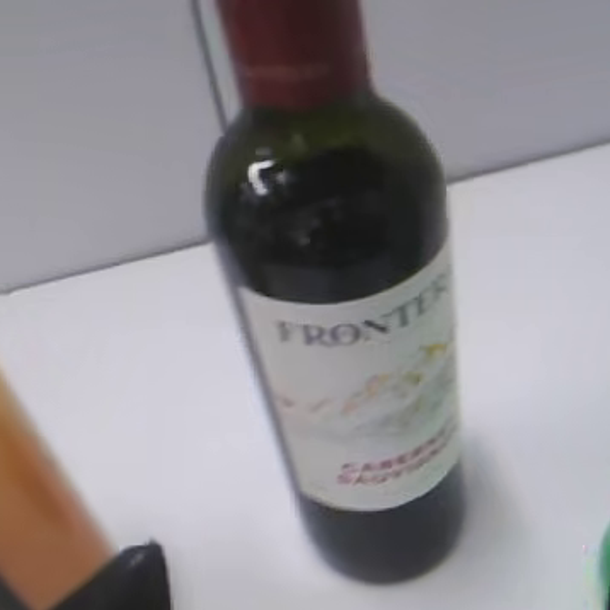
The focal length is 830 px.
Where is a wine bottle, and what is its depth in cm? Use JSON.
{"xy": [324, 186], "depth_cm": 17.8}
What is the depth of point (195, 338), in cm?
37.8
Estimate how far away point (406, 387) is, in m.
0.222
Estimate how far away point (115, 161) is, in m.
0.418
